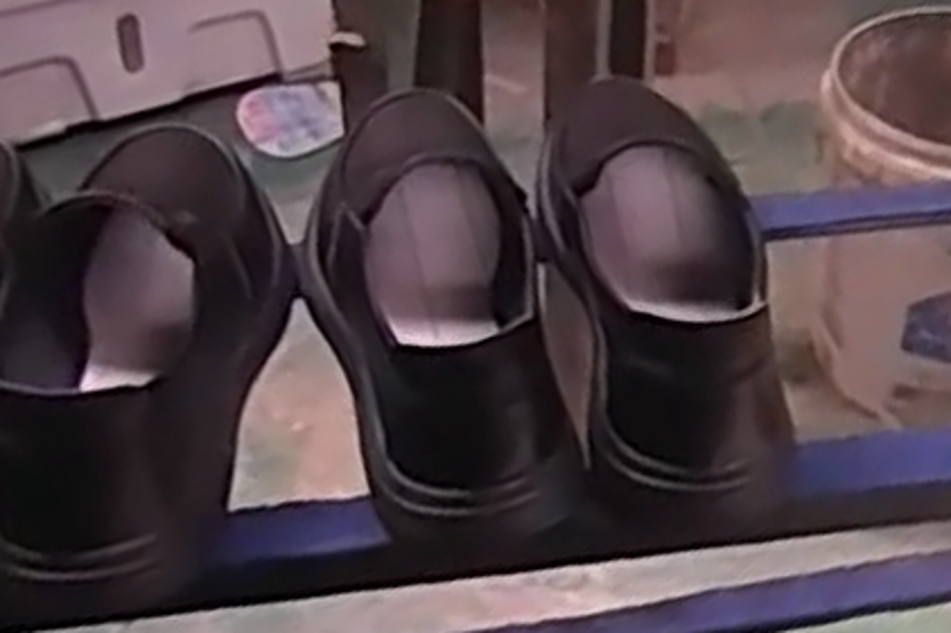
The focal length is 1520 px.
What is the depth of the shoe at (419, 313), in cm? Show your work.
Edge pixels: (392, 93), (470, 539)
Actual size across the line of sight ≈ 19.4 cm
Size in pixels = √((470 - 392)² + (539 - 93)²) = 453 px
Distance = focal length · actual size / size in pixels = 1520 · 19.4 / 453 = 65.1 cm
